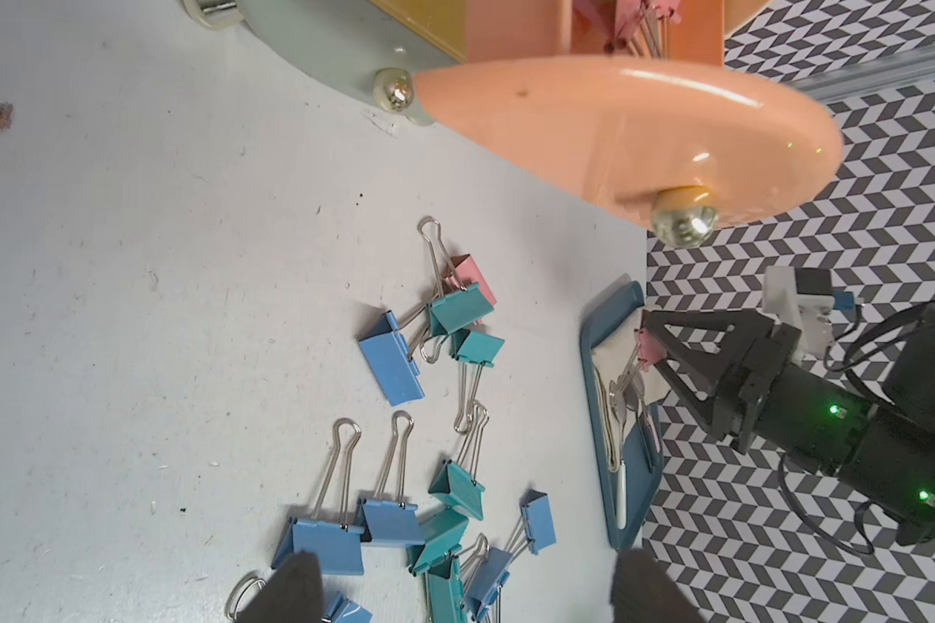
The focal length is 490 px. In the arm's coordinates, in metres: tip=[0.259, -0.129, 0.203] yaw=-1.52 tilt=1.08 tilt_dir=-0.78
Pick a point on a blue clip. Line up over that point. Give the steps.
Blue clip: pixel (320, 537)
Spot straight below the gripper: (79, 458)
Offset right in the image ~ 0.117 m
Offset up in the image ~ -0.054 m
Image right, in the arm's axes = (cos(yaw), sin(yaw)) = (cos(-1.52), sin(-1.52)) = (0.051, -0.999)
Image up, in the arm's axes = (-sin(yaw), cos(yaw)) = (0.999, 0.051)
Move = offset right * image right + offset up * image up = 0.117 * (0.051, -0.999) + (-0.054) * (0.999, 0.051) = (-0.048, -0.120) m
Target = tip + move = (0.259, -0.129) + (-0.048, -0.120) = (0.211, -0.249) m
Length of the move = sqrt((-0.048)**2 + (-0.120)**2) = 0.129 m
Lined up to begin with (within 0.02 m)? 0.129 >= 0.02, so no
